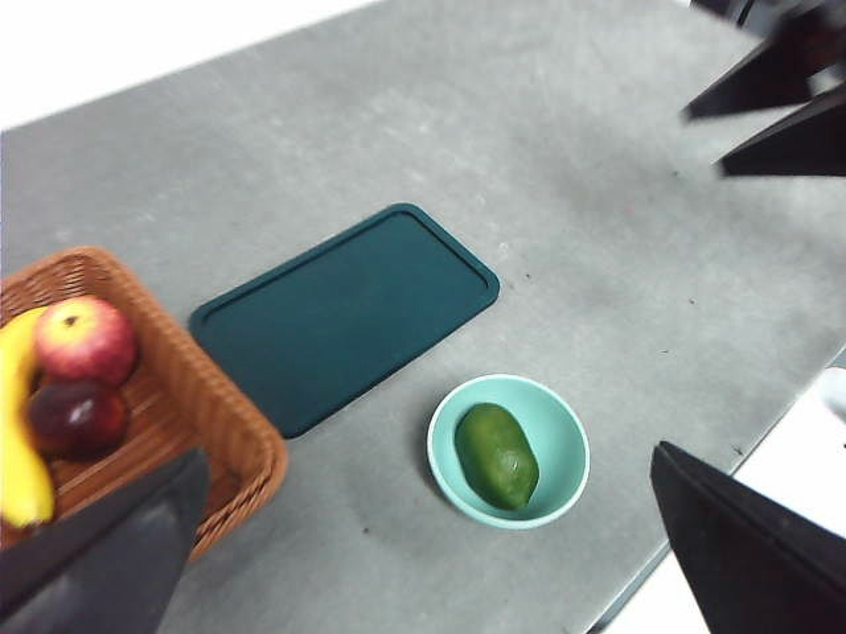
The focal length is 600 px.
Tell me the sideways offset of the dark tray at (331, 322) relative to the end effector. left 9.7 cm
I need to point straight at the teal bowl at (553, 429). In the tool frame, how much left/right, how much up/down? right 9.4 cm, then down 18.0 cm
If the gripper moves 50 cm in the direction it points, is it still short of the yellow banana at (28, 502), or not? no
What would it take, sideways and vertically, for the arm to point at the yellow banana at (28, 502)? left 27.4 cm, then down 18.9 cm
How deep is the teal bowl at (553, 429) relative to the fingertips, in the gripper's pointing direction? 31.0 cm
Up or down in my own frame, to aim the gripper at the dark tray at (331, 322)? down
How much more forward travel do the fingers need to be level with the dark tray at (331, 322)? 41.9 cm
